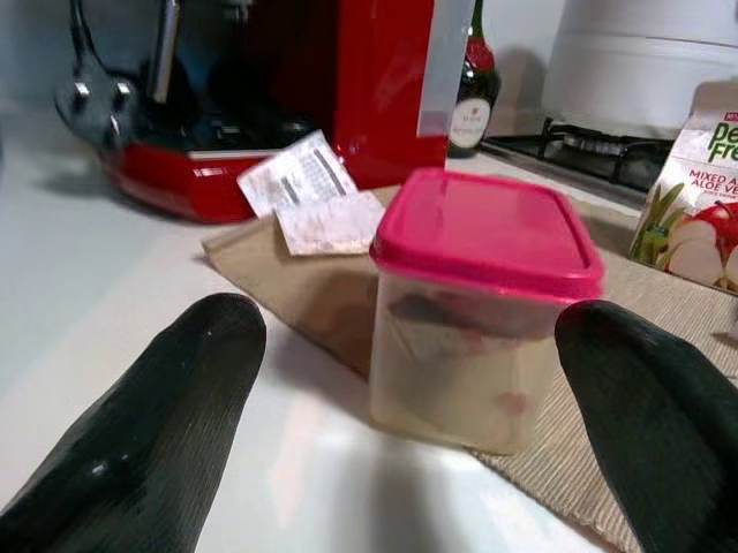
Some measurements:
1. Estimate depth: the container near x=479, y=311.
The container near x=479, y=311 sits about 13.1 cm away.
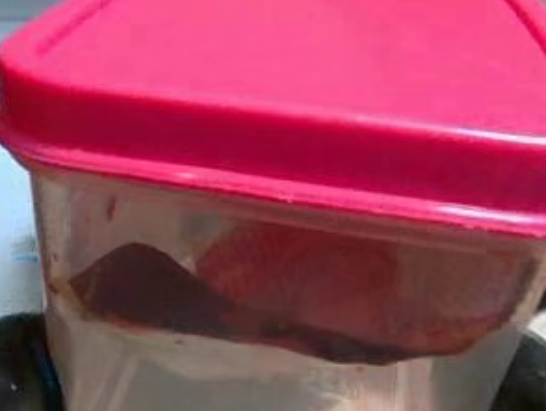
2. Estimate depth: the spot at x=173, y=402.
The spot at x=173, y=402 sits about 8.8 cm away.
